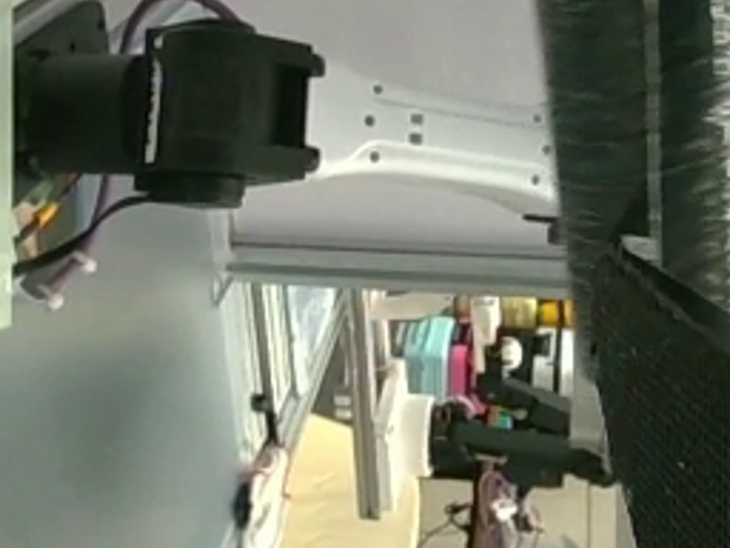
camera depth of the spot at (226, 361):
95 centimeters.
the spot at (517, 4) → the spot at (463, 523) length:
349 centimeters.
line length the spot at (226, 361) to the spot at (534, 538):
322 centimeters.
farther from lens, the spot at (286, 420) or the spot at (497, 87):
The spot at (286, 420).
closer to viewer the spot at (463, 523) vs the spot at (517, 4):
The spot at (517, 4).
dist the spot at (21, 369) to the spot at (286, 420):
58 centimeters.
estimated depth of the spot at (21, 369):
59 centimeters.
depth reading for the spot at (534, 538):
400 centimeters.
